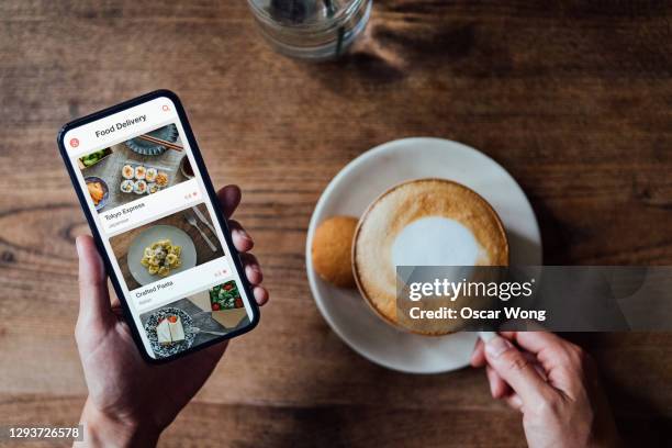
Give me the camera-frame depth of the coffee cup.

Estimated at 58.3 cm.

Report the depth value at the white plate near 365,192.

It's roughly 62.4 cm from the lens.

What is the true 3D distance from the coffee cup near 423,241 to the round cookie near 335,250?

roughly 6.0 cm

